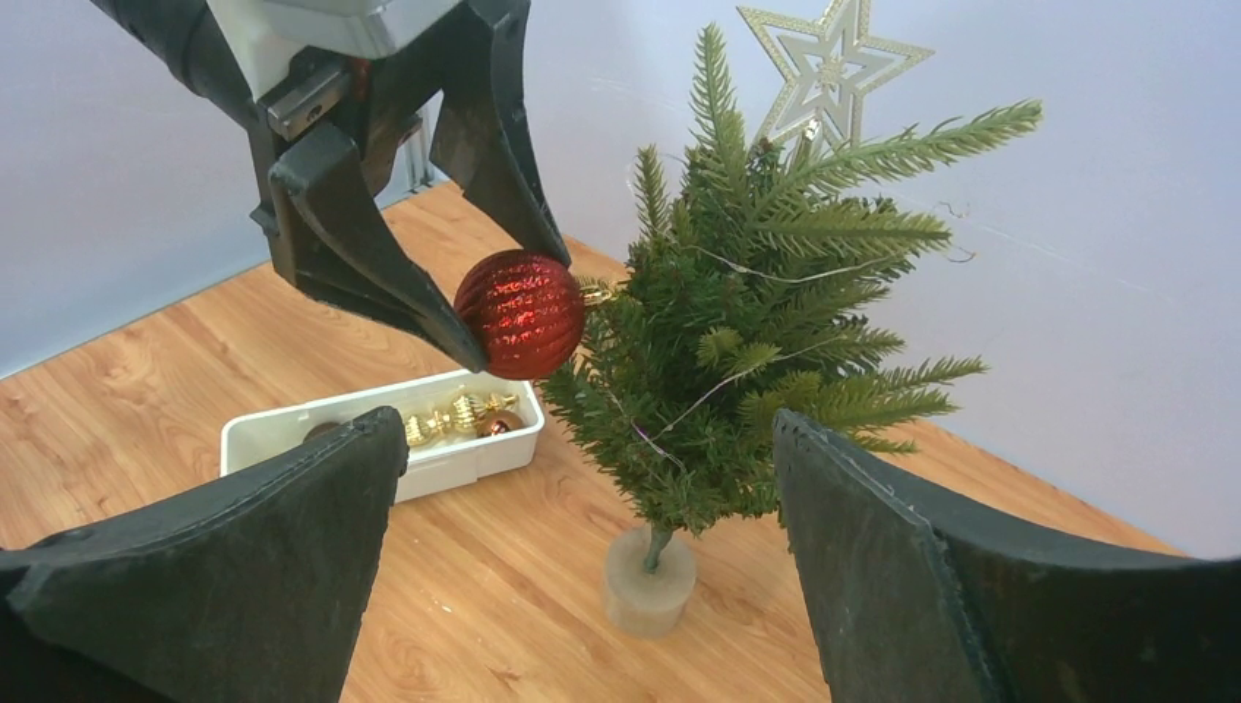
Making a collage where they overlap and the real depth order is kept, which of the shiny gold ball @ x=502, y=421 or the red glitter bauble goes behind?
the shiny gold ball
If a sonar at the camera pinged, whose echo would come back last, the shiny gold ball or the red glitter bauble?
the shiny gold ball
